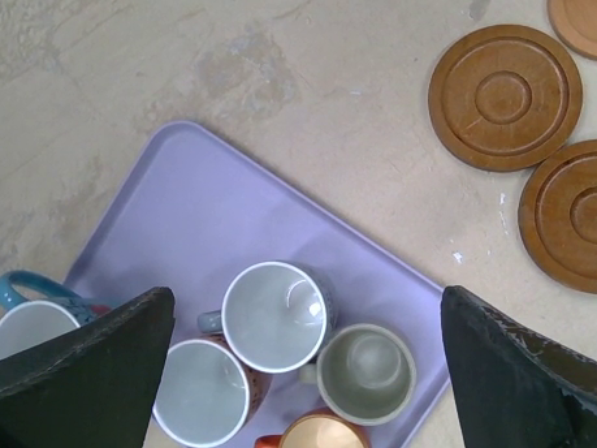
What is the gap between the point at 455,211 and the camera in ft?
1.231

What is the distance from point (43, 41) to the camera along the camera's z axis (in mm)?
486

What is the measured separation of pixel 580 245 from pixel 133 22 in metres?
0.416

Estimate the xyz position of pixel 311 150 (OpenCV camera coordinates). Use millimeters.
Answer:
(11, -59, 409)

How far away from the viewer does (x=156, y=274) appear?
43.8 centimetres

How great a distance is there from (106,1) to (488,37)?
34.1cm

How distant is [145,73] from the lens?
454 millimetres

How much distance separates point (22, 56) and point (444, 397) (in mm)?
484

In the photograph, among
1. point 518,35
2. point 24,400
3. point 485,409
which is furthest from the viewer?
point 518,35

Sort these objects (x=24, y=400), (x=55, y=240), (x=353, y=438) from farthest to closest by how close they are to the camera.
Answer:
(x=55, y=240) → (x=353, y=438) → (x=24, y=400)

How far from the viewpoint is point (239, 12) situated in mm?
432

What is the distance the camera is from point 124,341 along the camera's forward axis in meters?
0.114

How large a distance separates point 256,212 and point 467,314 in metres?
0.307

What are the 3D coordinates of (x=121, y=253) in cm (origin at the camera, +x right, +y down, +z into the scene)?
(-15.2, 2.5, 44.8)

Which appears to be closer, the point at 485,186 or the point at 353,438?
the point at 353,438

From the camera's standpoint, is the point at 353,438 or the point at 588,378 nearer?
the point at 588,378

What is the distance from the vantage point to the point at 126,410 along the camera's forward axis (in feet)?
0.379

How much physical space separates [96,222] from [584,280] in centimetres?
39.8

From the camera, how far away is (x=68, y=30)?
0.479m

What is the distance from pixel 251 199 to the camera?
418 mm

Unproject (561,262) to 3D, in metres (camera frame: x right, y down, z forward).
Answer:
(0.186, 0.027, 0.344)

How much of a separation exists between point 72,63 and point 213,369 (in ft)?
1.043
